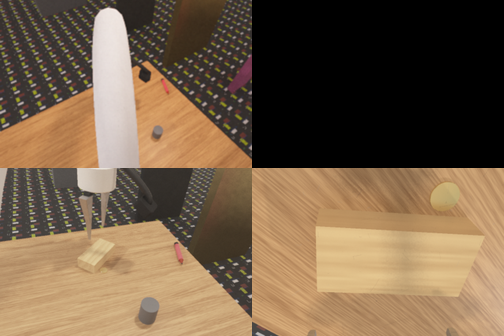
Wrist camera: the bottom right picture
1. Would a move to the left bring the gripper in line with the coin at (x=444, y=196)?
no
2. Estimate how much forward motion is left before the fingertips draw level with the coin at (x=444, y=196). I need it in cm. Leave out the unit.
7.0
